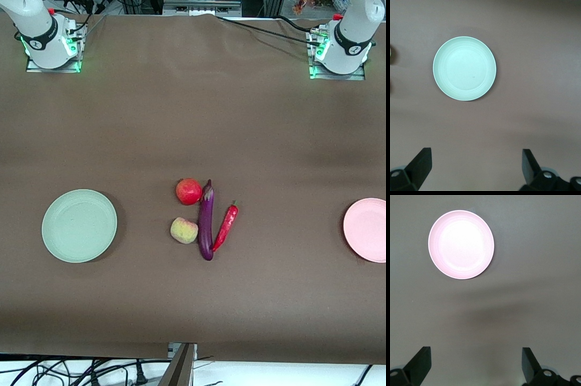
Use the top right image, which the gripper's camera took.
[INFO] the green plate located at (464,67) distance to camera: 569 mm.
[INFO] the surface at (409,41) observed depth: 574 mm.
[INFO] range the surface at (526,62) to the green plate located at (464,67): 229 mm.
